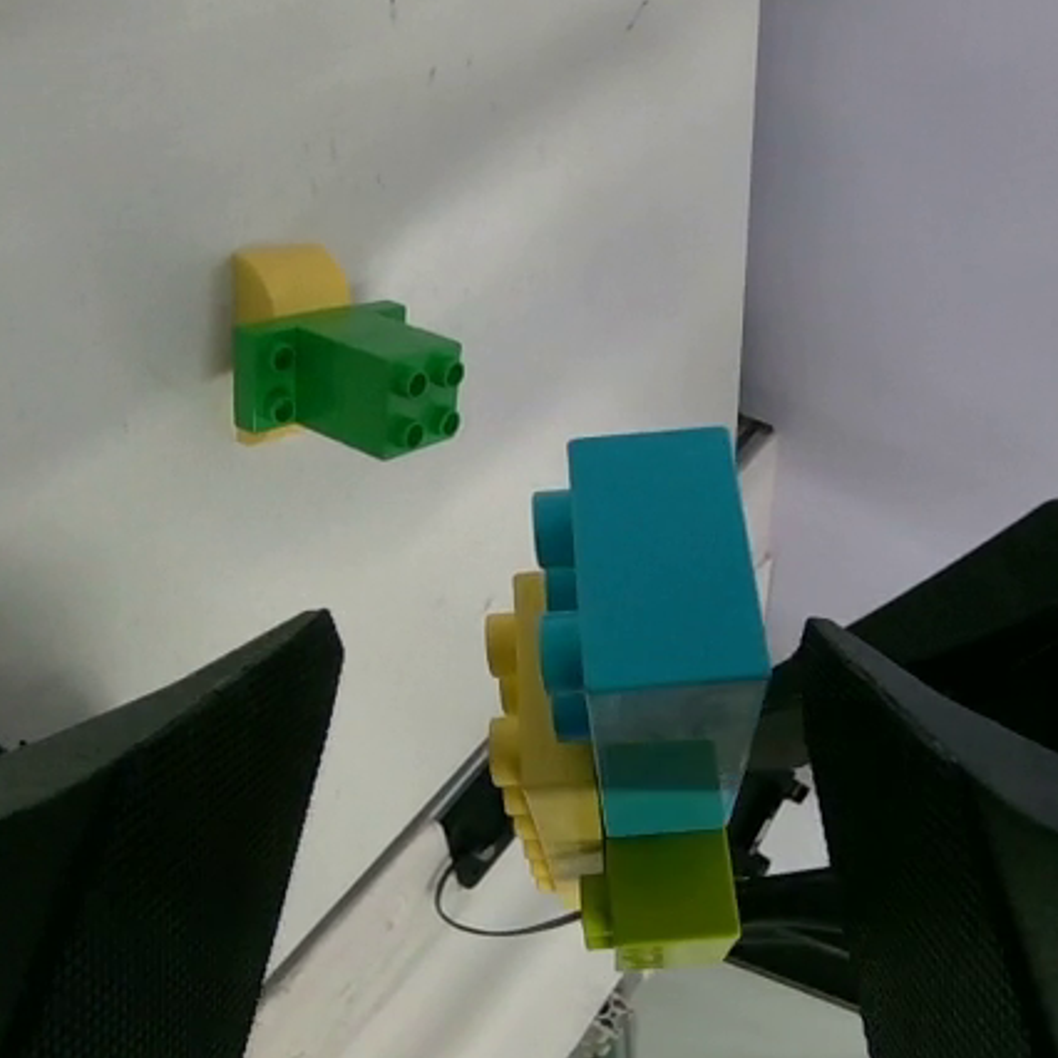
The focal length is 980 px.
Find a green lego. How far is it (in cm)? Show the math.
Location: (351, 376)
Edge pixels: (234, 381), (460, 381)
Size in the image = 460 - 234 = 226 px
Actual size ≈ 6.6 cm
Distance from the camera = focal length × actual size / size in the image = 980 × 6.6 / 226 = 28.6 cm
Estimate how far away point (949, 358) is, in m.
0.617
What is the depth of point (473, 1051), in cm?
68.9
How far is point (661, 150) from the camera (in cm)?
47.4
